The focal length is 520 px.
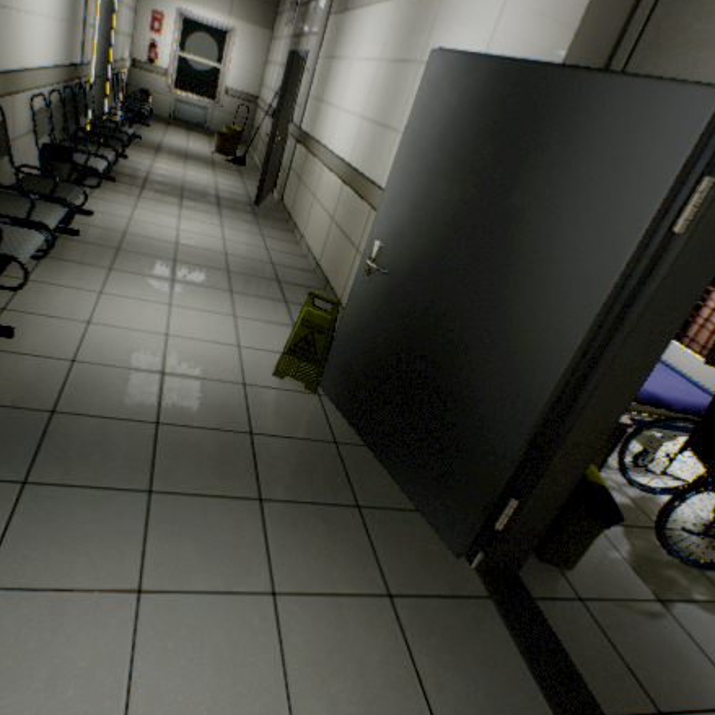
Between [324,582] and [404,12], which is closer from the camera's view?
[324,582]

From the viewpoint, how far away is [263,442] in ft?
9.18

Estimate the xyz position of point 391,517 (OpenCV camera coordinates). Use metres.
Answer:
(0.16, 0.79, 2.62)

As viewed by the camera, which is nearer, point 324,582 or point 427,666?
point 427,666

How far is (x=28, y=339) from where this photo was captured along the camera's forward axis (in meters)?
2.89

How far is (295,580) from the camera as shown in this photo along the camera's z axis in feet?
6.87

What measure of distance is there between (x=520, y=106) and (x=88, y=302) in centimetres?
294

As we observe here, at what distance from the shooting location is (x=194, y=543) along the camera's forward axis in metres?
2.08

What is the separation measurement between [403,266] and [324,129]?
4.21 metres

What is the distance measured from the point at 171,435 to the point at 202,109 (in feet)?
39.4

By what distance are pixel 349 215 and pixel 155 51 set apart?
969 cm

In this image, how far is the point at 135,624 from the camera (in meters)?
1.71

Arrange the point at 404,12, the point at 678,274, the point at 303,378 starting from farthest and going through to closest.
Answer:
the point at 404,12 → the point at 303,378 → the point at 678,274

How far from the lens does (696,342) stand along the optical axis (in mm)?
6963

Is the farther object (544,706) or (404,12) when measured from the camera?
(404,12)

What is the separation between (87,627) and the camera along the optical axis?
64.6 inches

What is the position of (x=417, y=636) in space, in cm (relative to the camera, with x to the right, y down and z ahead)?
(23, 109, 207)

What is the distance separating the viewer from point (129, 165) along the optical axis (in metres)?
7.44

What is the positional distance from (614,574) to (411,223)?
209 cm

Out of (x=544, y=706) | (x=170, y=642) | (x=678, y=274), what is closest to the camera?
(x=170, y=642)

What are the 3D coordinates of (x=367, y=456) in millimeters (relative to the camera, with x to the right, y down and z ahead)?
(43, 568, 3002)

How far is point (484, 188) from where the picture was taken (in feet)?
7.74

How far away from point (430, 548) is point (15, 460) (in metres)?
1.91
